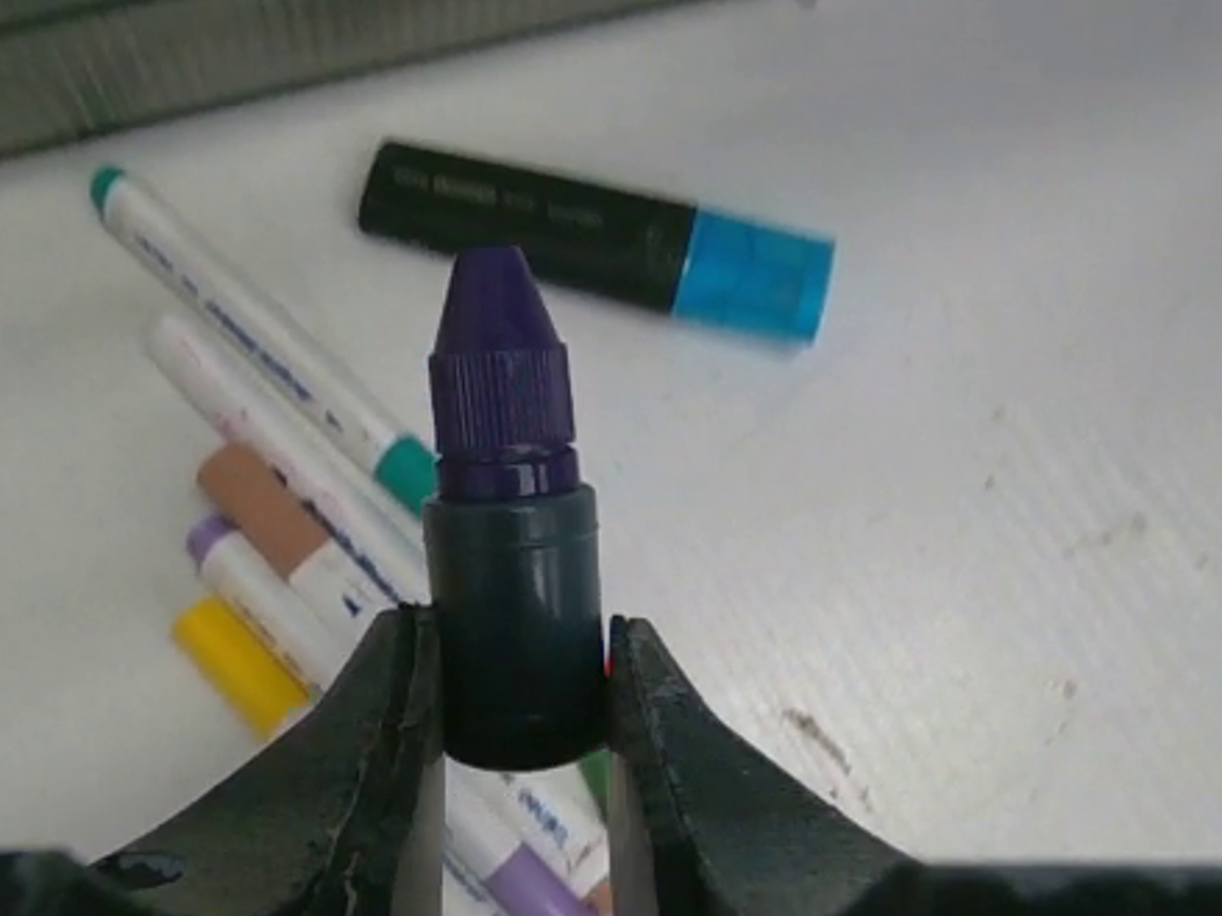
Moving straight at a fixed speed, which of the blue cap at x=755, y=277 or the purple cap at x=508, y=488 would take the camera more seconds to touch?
The blue cap
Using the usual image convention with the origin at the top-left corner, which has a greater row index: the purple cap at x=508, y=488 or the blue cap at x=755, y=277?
The purple cap
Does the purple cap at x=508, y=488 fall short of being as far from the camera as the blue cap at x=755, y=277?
Yes
